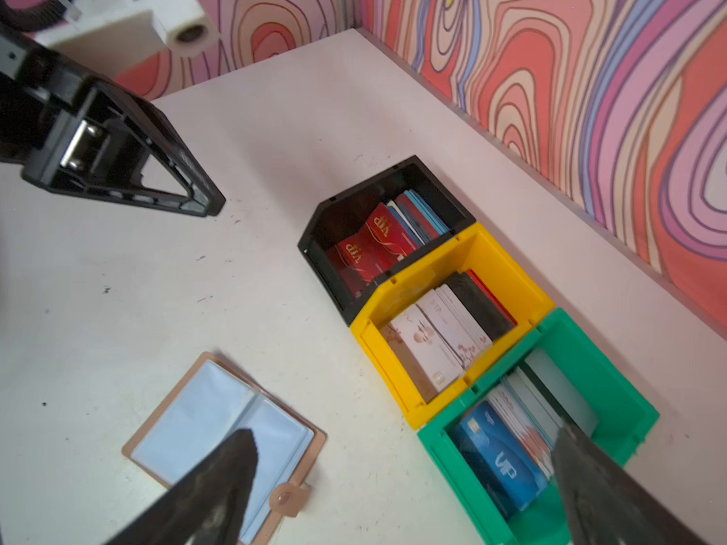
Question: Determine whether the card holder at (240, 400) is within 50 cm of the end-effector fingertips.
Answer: Yes

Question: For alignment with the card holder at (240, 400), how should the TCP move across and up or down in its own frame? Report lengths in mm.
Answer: Left: 176 mm, down: 180 mm

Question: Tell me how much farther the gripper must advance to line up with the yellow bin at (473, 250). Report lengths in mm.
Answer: About 295 mm

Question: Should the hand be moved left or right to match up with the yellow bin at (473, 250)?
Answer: Right

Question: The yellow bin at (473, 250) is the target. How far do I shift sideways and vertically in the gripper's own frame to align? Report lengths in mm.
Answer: Right: 76 mm, down: 76 mm

